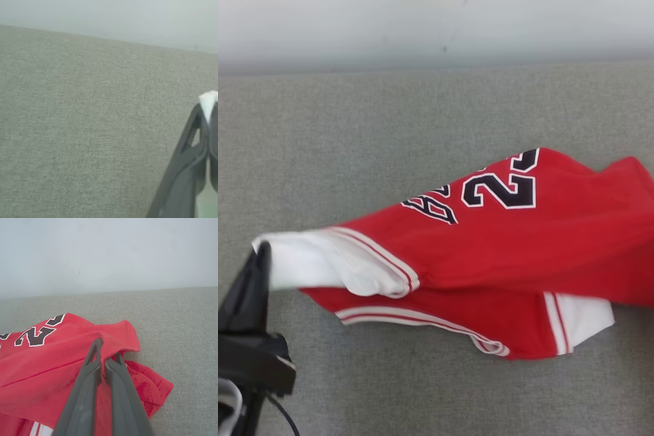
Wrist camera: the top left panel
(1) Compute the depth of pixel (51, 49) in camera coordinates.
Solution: 14.3 inches
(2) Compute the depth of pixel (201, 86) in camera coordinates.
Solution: 12.1 inches
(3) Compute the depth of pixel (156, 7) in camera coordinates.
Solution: 20.3 inches
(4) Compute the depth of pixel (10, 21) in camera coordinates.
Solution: 22.6 inches
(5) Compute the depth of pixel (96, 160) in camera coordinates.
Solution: 8.9 inches
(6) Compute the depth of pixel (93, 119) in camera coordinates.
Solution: 10.3 inches
